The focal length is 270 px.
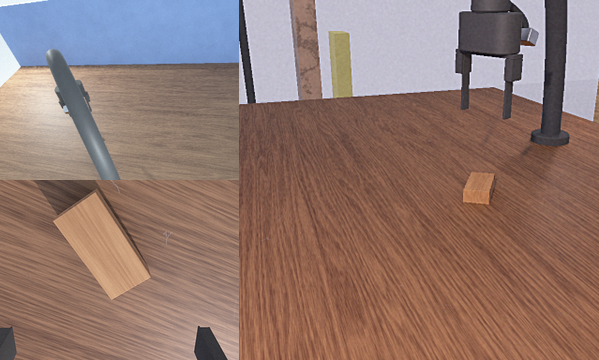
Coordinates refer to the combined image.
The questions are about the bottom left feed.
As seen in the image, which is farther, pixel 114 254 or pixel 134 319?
pixel 134 319

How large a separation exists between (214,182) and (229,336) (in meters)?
0.168

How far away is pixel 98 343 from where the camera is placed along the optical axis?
0.305 meters

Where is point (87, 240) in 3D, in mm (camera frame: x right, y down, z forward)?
(-28, -25, 234)

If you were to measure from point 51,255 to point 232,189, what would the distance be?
0.176 meters

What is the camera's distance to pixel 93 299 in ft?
0.928

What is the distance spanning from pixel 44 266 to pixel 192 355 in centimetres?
19.2

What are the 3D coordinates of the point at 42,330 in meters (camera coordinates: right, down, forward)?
(-0.085, 0.066, 0.297)

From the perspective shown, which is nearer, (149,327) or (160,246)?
(160,246)

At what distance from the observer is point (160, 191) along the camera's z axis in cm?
24.2

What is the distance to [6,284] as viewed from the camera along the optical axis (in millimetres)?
275

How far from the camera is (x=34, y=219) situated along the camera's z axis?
0.819 feet

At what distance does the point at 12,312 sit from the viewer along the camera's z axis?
28.8 cm

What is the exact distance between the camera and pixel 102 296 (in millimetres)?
282

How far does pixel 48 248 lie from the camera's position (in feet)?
0.854

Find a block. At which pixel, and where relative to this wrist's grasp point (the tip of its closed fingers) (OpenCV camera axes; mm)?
(103, 244), offset (-8, -54, 109)

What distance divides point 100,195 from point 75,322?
13.7 cm

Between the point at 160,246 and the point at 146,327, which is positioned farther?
the point at 146,327
